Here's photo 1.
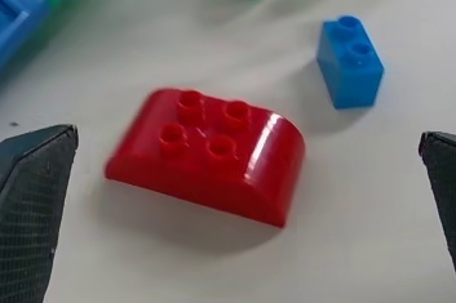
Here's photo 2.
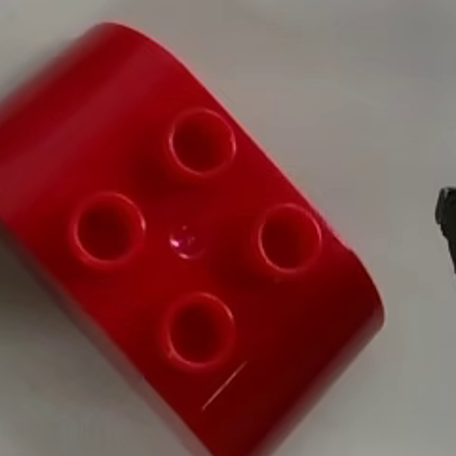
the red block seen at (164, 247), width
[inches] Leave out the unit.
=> 1.2
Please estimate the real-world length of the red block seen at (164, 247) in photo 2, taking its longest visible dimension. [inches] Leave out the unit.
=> 2.1
